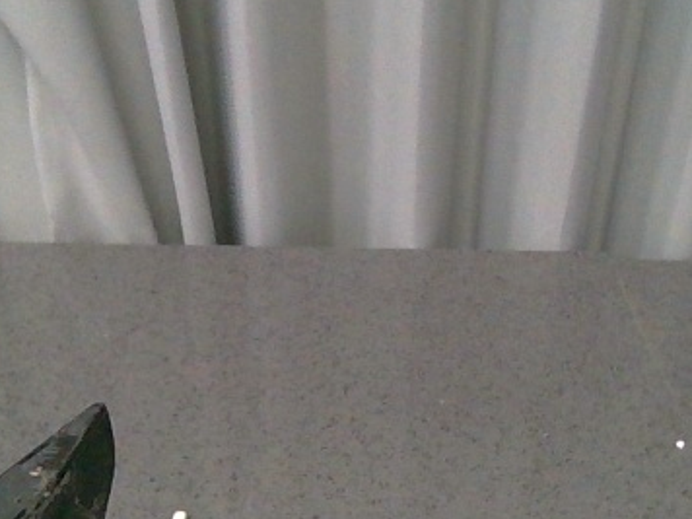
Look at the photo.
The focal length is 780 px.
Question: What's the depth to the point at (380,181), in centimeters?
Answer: It's about 71.5 cm away.

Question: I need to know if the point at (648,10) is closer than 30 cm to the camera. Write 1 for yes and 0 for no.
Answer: 0

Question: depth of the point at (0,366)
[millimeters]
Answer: Looks like 574 mm.

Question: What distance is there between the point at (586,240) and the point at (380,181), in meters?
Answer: Around 0.207 m.

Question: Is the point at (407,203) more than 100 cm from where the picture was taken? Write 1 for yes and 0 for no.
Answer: 0

